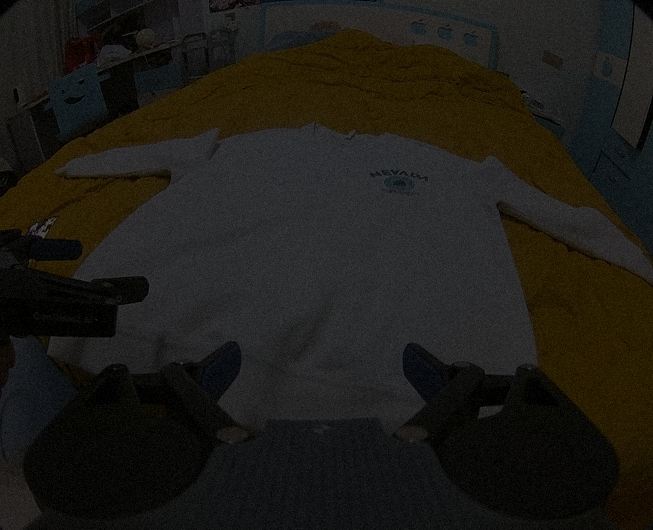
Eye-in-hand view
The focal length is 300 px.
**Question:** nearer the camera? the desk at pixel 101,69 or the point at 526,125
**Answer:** The point at 526,125.

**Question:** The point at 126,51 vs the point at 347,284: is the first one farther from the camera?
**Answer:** Yes.

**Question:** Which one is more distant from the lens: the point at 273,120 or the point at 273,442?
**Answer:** The point at 273,120.

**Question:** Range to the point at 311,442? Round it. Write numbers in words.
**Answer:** Two inches.

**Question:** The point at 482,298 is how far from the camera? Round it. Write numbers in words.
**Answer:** Eleven inches.

